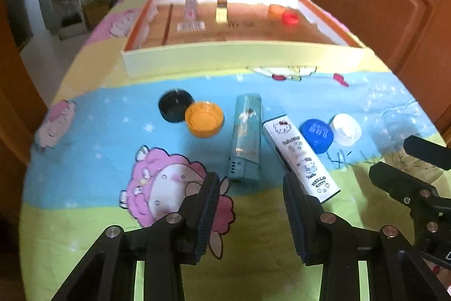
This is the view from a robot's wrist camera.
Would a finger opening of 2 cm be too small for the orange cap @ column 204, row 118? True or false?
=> True
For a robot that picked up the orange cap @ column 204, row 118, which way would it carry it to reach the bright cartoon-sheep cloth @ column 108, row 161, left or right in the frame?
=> Left
